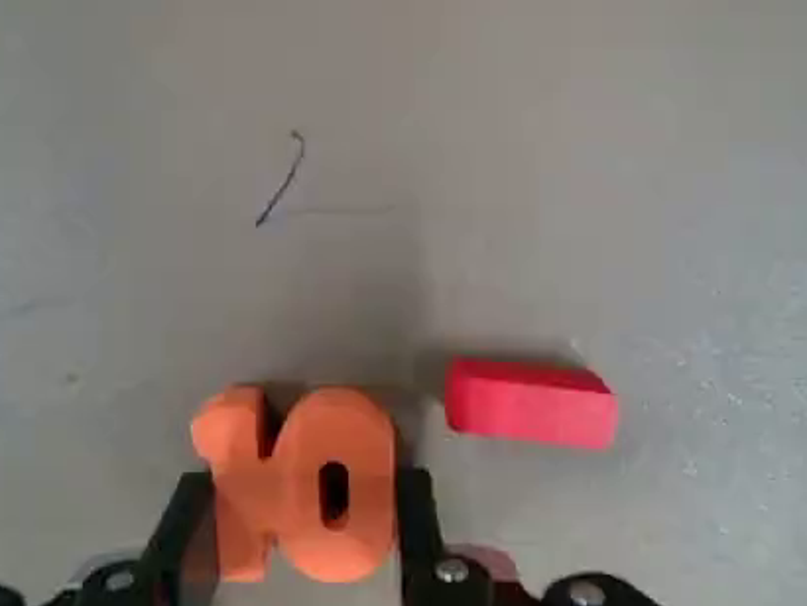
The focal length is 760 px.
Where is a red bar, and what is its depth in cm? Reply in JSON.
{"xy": [530, 404], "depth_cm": 14.4}
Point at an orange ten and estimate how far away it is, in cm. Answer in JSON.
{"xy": [306, 486], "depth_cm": 14.8}
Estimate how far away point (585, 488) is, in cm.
15.7
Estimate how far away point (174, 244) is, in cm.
15.5
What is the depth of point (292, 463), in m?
0.15
